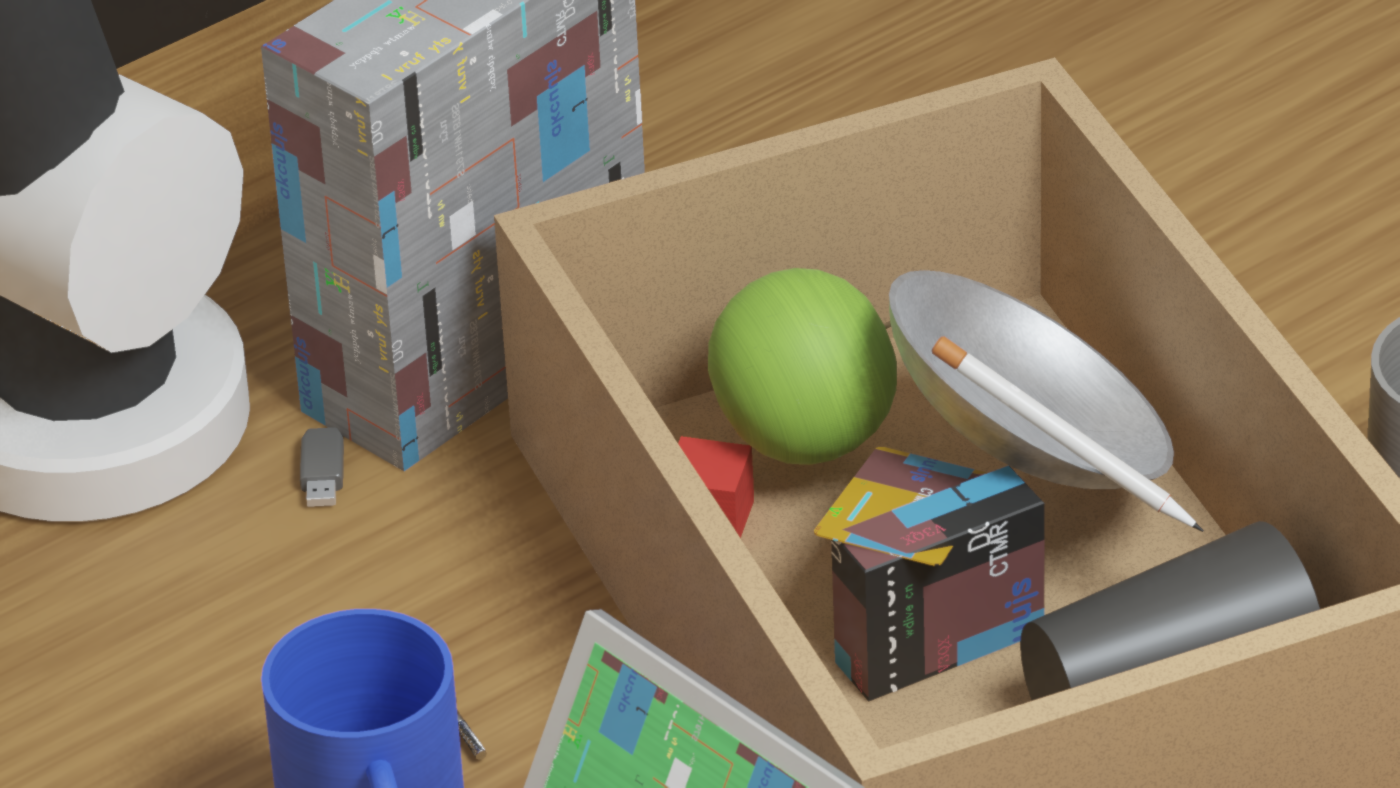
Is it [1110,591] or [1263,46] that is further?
[1263,46]

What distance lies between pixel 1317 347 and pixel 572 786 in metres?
0.523

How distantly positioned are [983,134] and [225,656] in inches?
15.68

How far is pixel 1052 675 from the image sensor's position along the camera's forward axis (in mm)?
2165

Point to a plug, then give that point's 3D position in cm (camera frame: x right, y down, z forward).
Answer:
(321, 465), at (-16.2, 3.1, 234.5)

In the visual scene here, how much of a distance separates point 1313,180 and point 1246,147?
39mm

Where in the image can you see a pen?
(1060, 430)

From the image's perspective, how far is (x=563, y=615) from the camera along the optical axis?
227.7 centimetres

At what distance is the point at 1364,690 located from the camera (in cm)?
210.0

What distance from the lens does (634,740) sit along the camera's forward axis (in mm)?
1993

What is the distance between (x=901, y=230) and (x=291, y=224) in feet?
0.873

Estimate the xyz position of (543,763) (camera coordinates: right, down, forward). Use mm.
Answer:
(-58, 137, 2023)

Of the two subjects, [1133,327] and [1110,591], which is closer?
[1110,591]

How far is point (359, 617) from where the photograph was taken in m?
2.141

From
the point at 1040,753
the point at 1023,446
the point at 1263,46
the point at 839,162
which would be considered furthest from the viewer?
the point at 1263,46

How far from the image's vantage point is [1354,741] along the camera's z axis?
6.938 ft

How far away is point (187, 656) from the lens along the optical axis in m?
2.267

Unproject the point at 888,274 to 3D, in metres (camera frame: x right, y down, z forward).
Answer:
(0.082, -0.052, 2.384)

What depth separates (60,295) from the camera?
88.48 inches
